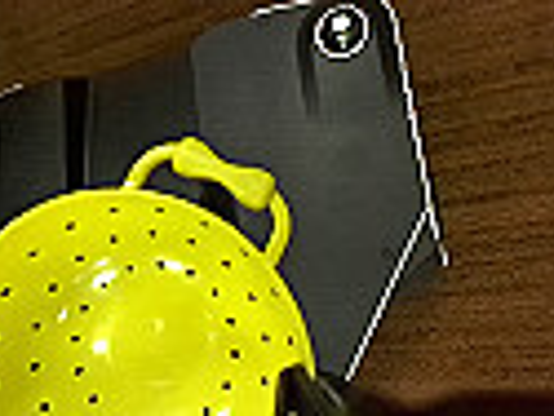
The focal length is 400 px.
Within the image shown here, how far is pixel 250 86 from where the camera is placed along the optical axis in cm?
44.4

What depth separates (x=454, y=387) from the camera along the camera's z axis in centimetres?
51.6

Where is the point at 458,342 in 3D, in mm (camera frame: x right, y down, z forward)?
(221, 165, 504)

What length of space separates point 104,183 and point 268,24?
29.2cm

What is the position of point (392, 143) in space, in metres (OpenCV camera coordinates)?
(0.112, -0.063, 0.402)

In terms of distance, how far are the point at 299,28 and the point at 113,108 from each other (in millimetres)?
284

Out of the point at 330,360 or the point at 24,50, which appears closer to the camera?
the point at 330,360

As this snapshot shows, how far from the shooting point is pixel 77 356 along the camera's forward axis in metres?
0.139

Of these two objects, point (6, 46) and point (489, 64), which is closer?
point (489, 64)

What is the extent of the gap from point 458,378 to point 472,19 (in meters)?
0.431

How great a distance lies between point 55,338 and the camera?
0.449 feet

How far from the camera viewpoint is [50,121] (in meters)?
0.521

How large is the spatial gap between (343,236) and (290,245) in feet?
0.175

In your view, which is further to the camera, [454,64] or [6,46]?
[6,46]

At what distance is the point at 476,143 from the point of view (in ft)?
1.550

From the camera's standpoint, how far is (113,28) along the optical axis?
59.9 cm

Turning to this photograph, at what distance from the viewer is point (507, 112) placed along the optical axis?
477 mm
